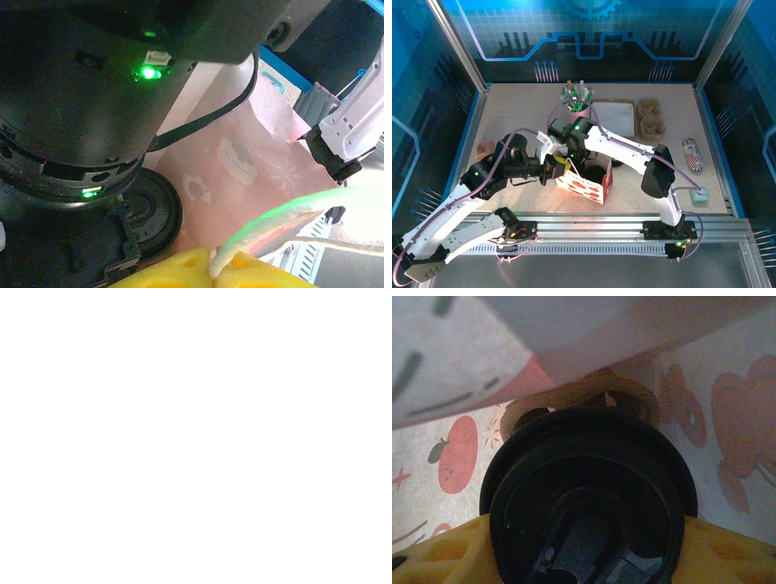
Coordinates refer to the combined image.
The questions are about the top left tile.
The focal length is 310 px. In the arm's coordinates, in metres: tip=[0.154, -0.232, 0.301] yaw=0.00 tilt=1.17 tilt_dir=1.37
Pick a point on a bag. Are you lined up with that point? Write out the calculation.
Bag: at (233, 159)
Where the gripper would land if lowered vertically: (213, 265)
Offset right in the picture ≈ 0.056 m
Offset up in the picture ≈ 0.110 m
Picture right, in the arm's axes = (cos(yaw), sin(yaw)) = (cos(0.00), sin(0.00)) = (1.000, 0.000)
Picture up, in the arm's axes = (-sin(yaw), cos(yaw)) = (0.000, 1.000)
Move = offset right × picture right + offset up × picture up = 0.056 × (1.000, 0.000) + 0.110 × (0.000, 1.000) = (0.056, 0.110) m
Goal = tip + move = (0.154, -0.232) + (0.056, 0.110) = (0.210, -0.122) m
Length of the move = √(0.056² + 0.110²) = 0.123 m
Lined up (within 0.02 m)? 0.123 ≥ 0.02, so no
